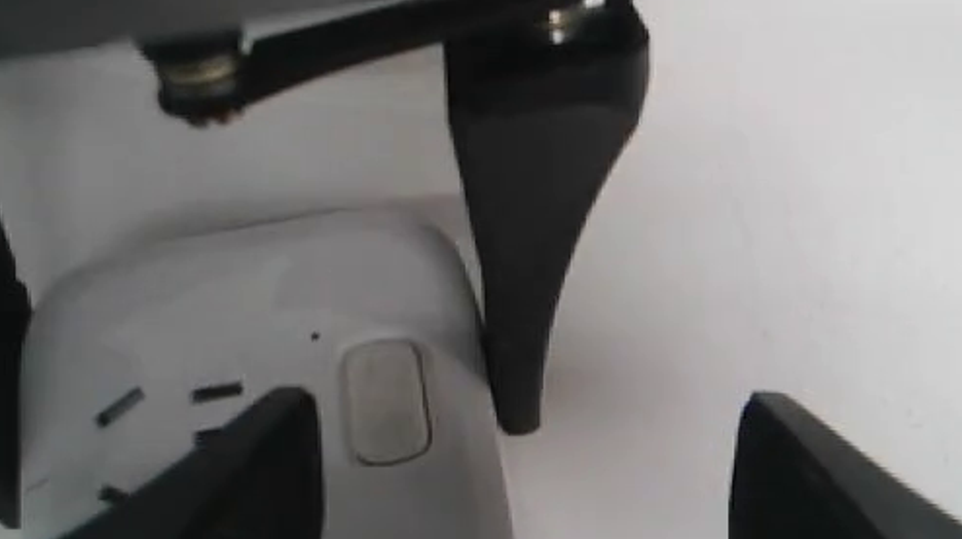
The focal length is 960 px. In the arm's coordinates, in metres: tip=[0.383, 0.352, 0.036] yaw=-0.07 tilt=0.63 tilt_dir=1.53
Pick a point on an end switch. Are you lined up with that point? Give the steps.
End switch: at (386, 403)
Spot straight below the gripper: (525, 510)
Gap right in the picture ≈ -0.022 m
Gap up in the picture ≈ 0.015 m
Picture right, in the arm's axes = (cos(yaw), sin(yaw)) = (cos(-0.07), sin(-0.07)) = (0.998, -0.070)
Picture up, in the arm's axes = (-sin(yaw), cos(yaw)) = (0.070, 0.998)
Move = gap right × picture right + gap up × picture up = -0.022 × (0.998, -0.070) + 0.015 × (0.070, 0.998) = (-0.021, 0.017) m
New position = tip + move = (0.383, 0.352) + (-0.021, 0.017) = (0.362, 0.369) m
Length of the move = √((-0.021)² + 0.017²) = 0.027 m
Lined up (within 0.02 m)? 0.027 ≥ 0.02, so no
